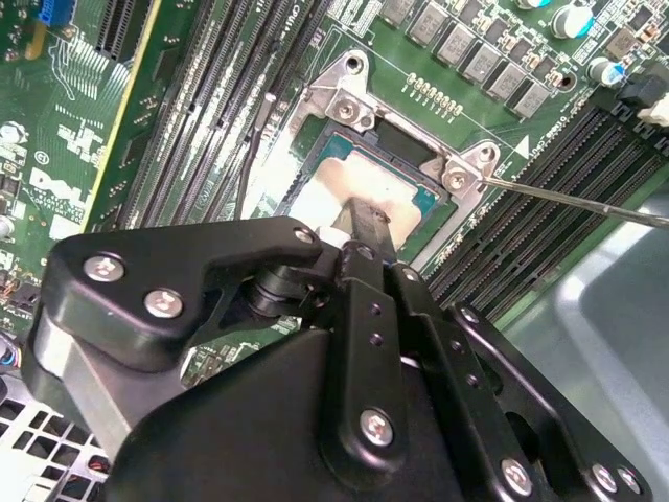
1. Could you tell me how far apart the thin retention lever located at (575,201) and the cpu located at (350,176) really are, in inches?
2.8 inches.
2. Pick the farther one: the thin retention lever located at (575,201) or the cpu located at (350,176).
The cpu.
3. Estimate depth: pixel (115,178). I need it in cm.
13.5 centimetres.
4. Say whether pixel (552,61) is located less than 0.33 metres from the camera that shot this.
Yes.
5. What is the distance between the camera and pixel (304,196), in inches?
6.0 inches.
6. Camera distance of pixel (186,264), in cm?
7.9 centimetres.
